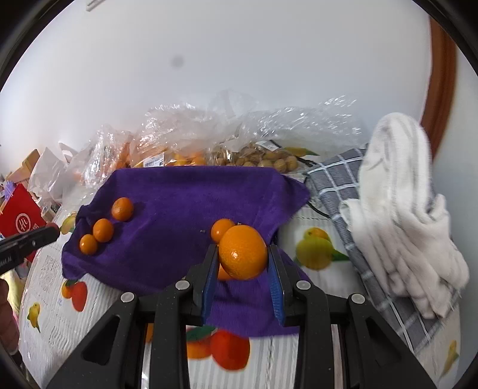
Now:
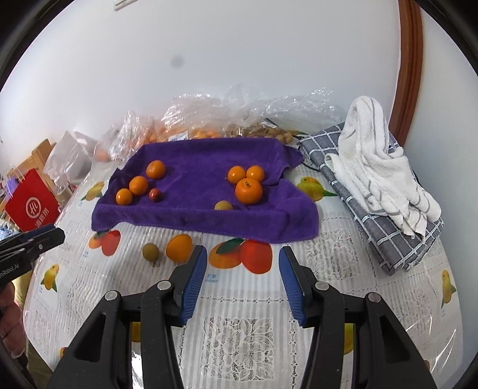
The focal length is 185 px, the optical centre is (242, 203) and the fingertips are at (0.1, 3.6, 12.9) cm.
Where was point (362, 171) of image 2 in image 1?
[391, 234]
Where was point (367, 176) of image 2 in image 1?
[396, 243]
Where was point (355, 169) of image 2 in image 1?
[382, 231]
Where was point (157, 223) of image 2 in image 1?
[120, 286]
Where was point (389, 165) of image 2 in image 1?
[428, 233]
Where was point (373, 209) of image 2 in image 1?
[395, 290]
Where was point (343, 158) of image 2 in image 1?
[365, 208]
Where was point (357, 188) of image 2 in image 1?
[380, 259]
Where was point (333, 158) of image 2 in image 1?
[353, 208]
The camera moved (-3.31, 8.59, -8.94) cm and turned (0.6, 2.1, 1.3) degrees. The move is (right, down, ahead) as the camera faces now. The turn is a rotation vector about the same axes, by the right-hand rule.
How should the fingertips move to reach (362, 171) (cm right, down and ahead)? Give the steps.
Same point in image 1: (391, 234)
Lens distortion: too large to triangulate
Depth ≈ 24.9 cm
Right of the camera ≈ 19.5 cm
Down from the camera ≈ -5.3 cm
Offset = (right, down, depth) − fingertips = (19.5, -5.3, 24.9) − (0.1, 3.6, 12.9) = (19.4, -8.9, 12.0) cm
Between the fingers? no
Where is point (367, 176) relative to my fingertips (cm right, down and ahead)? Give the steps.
Same point in image 1: (396, 243)
Lens distortion: too large to triangulate
Depth ≈ 24.2 cm
Right of the camera ≈ 19.8 cm
Down from the camera ≈ -4.3 cm
Offset = (right, down, depth) − fingertips = (19.8, -4.3, 24.2) − (0.1, 3.6, 12.9) = (19.7, -7.9, 11.3) cm
Between the fingers? no
